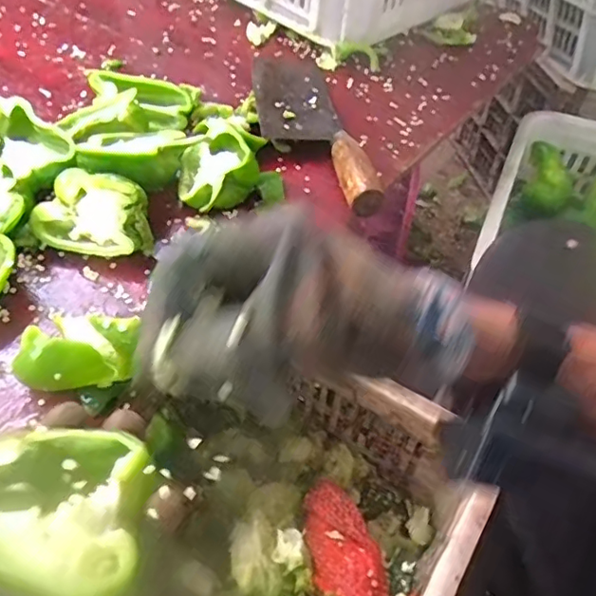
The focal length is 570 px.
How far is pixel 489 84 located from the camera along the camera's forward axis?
0.636 meters

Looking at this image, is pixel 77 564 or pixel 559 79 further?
pixel 559 79

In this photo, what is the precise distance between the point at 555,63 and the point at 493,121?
7.25 inches

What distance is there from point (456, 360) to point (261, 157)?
0.360 metres

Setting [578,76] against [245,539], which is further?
[578,76]

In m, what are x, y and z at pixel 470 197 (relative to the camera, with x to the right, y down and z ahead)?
(0.307, -0.179, 1.023)

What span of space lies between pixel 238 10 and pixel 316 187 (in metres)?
0.310

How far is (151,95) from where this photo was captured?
21.34 inches

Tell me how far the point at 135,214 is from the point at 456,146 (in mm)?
782

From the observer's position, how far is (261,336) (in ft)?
0.694

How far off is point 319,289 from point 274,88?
427mm

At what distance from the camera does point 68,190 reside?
443 mm

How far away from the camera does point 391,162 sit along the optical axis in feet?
1.776

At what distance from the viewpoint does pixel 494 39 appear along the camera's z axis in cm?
67.4

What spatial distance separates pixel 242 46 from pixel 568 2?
41.7 centimetres

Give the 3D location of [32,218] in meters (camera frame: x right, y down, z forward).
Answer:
(-0.204, -0.061, 0.440)

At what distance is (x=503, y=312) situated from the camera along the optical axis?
255mm

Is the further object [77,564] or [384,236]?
[384,236]

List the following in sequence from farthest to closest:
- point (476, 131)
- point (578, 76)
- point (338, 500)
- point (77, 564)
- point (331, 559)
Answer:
point (476, 131) > point (578, 76) > point (338, 500) > point (331, 559) > point (77, 564)

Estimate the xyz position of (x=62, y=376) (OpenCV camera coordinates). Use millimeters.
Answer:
(-142, 47, 344)

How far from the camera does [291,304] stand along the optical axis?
0.215m

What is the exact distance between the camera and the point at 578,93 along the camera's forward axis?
76.1cm

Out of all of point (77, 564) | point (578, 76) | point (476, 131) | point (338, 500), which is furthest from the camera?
point (476, 131)
